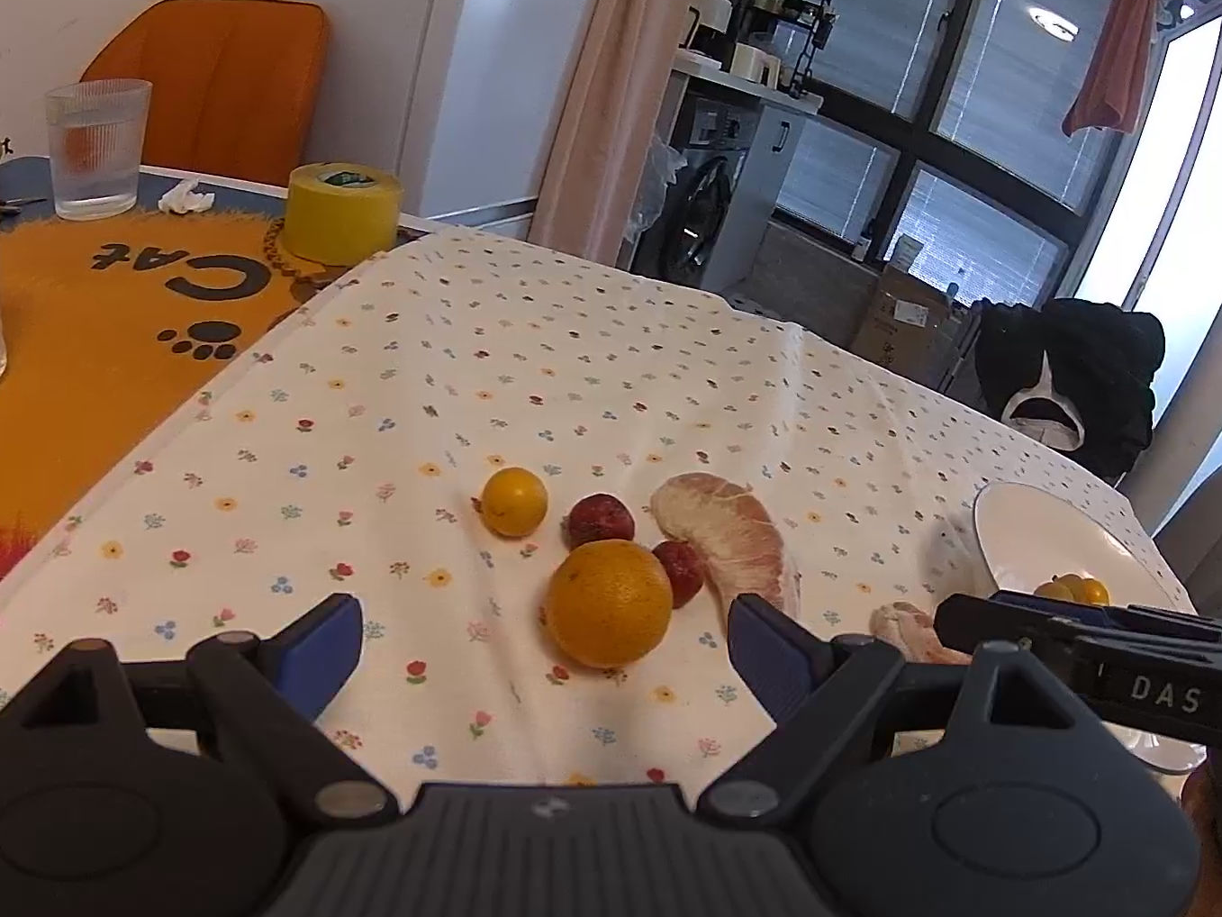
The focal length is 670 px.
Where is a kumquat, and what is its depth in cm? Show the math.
Location: (515, 503)
Edges: (497, 535), (529, 471)
Size in pixels = sqrt((529 - 497)^2 + (535 - 471)^2) = 72 px
Actual size: about 2.6 cm
Depth = focal length * actual size / size in pixels = 670 * 2.6 / 72 = 24.2 cm
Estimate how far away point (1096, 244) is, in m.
1.806
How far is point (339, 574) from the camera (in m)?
0.215
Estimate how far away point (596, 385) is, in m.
0.361
